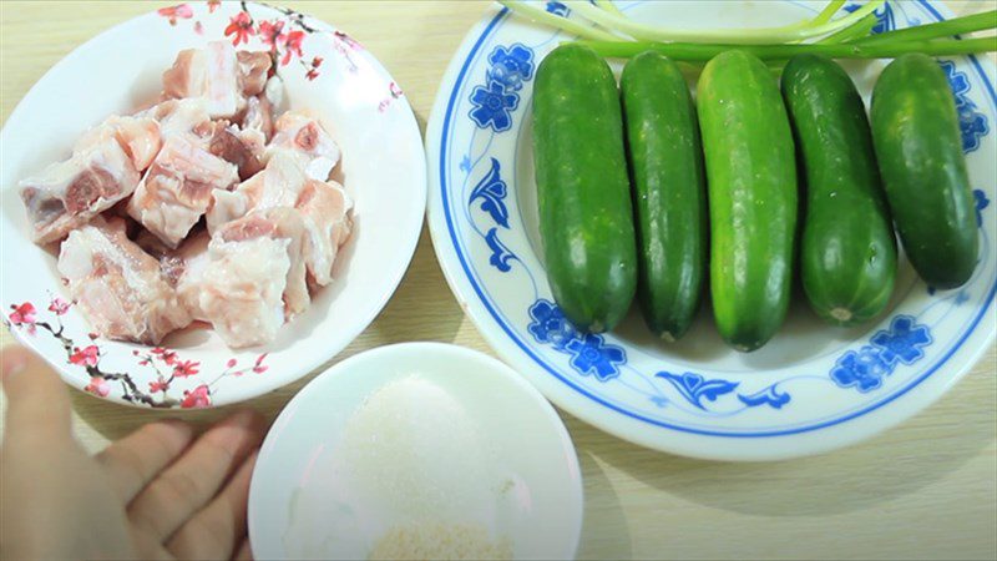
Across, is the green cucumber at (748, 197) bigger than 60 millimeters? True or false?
false
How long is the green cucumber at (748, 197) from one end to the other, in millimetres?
about 130 millimeters
